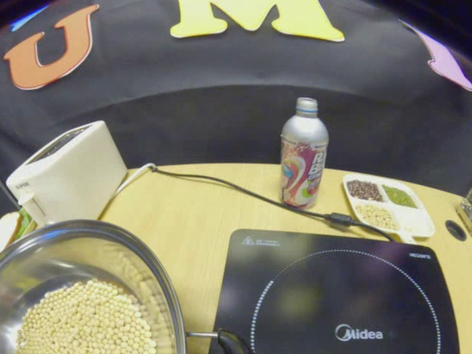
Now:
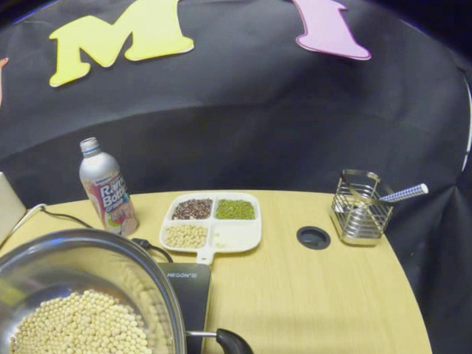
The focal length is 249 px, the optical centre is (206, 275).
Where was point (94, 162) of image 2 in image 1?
[310, 125]
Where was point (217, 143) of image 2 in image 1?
[361, 129]
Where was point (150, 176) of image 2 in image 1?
hidden
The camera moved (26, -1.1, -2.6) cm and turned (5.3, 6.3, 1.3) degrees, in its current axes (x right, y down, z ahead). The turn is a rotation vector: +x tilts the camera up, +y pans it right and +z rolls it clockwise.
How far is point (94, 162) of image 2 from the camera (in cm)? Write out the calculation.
Same point in image 1: (310, 125)
Lens distortion: too large to triangulate
Estimated depth ≈ 29.5 cm
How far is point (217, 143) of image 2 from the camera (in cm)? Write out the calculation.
Same point in image 1: (361, 129)
Lens distortion: too large to triangulate
Estimated depth ≈ 45.5 cm
